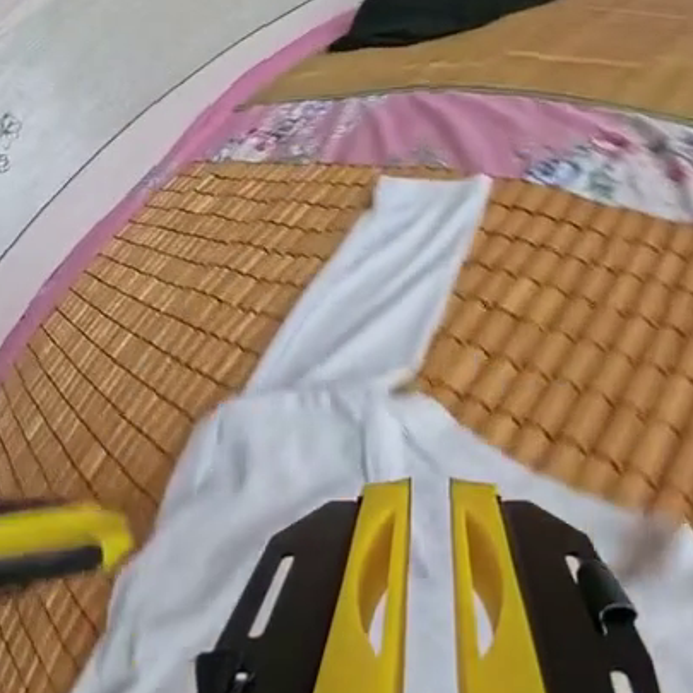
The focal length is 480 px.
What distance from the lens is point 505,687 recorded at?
5.5 cm

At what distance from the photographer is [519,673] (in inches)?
2.22

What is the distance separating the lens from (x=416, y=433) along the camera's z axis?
0.260 metres

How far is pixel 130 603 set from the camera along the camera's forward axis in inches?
10.97
